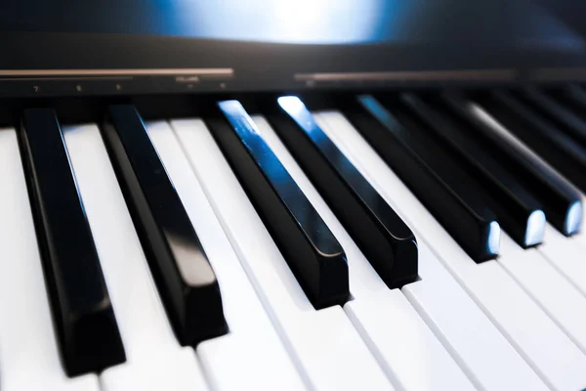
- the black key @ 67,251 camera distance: 20.7 centimetres
